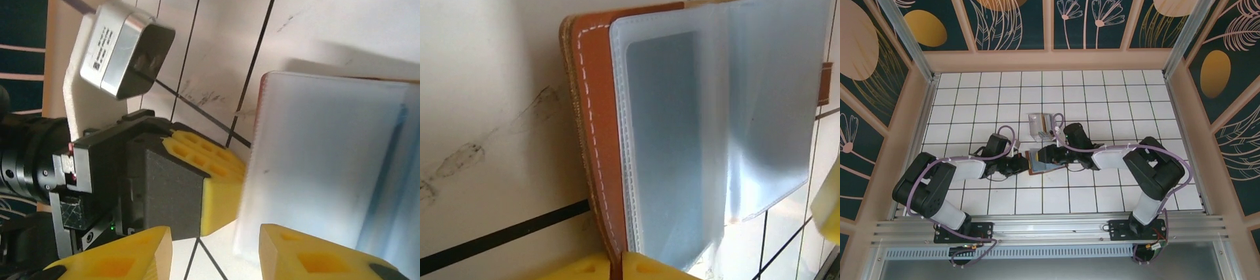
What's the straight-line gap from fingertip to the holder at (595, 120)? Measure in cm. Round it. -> 5
